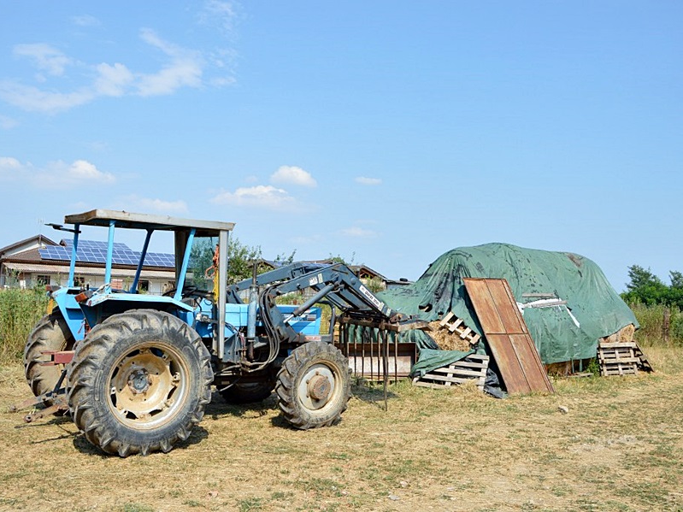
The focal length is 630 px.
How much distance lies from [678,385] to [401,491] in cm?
1075

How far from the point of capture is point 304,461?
6.72 meters

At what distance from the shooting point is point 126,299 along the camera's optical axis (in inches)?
268

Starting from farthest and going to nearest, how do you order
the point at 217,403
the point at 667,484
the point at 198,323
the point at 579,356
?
the point at 579,356
the point at 217,403
the point at 198,323
the point at 667,484

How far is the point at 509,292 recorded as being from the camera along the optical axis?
1435 centimetres

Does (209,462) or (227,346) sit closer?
(209,462)

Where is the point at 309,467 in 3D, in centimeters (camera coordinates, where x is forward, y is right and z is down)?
(653, -33, 220)

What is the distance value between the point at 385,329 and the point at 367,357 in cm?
384

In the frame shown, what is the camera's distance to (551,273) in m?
16.1

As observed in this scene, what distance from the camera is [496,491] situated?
5.97m

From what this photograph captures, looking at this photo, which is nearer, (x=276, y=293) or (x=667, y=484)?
(x=667, y=484)

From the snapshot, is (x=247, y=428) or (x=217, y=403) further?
(x=217, y=403)

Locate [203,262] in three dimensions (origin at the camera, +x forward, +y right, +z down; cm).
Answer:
(813, -180, 9)

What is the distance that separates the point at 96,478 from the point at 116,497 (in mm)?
642

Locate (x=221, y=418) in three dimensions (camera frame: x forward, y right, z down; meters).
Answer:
(8.81, -1.68, 2.28)

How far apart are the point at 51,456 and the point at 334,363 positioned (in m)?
3.63

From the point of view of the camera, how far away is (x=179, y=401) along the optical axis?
687cm

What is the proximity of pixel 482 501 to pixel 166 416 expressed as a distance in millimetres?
3387

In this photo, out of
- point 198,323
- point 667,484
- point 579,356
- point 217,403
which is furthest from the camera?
point 579,356

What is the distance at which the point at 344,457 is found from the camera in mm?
6949

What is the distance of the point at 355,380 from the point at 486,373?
8.72 feet

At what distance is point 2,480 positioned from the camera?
18.4 ft

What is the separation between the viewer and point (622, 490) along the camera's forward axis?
615 cm
